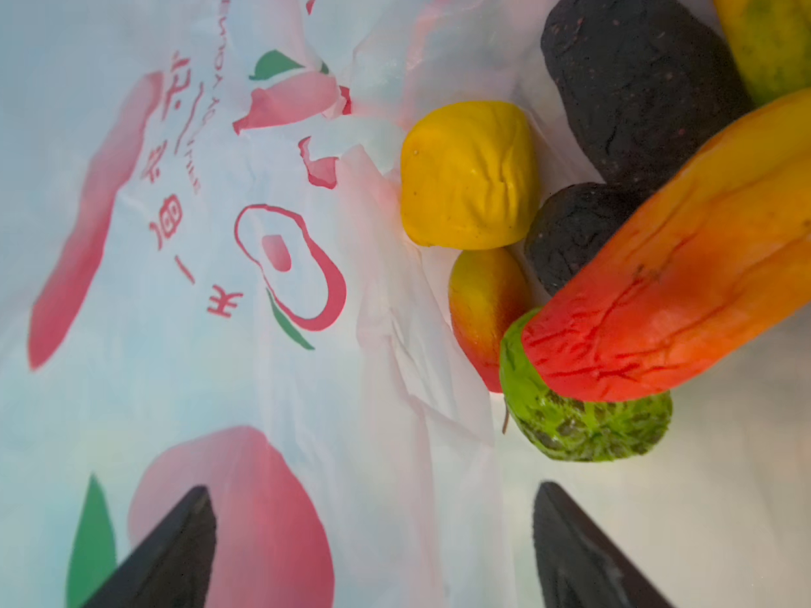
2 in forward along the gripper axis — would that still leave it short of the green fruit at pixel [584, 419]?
yes
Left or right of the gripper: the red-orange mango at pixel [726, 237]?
right
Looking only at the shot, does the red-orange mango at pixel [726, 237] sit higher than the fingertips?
yes
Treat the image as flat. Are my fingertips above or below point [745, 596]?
above
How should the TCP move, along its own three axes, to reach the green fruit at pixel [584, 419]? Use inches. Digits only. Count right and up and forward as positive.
3.5, -1.7, 2.7
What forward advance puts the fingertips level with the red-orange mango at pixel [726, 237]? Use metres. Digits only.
0.034
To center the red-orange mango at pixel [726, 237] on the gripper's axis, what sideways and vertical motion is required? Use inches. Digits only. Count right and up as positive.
3.4, 1.8
